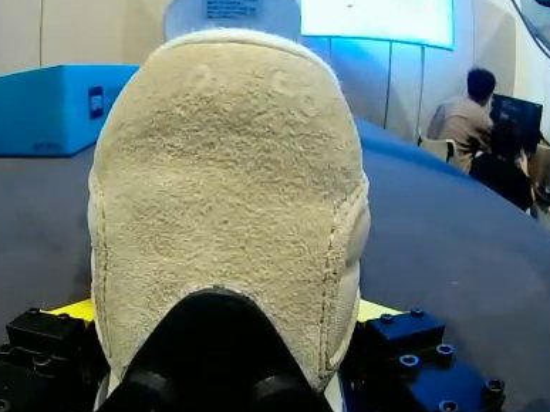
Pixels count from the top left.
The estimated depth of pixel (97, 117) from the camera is 17.3 inches.
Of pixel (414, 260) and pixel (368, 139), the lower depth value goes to pixel (414, 260).
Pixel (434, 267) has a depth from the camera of 7.9 inches.
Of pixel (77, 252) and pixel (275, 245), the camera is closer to pixel (275, 245).
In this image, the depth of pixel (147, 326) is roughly 2.3 inches.
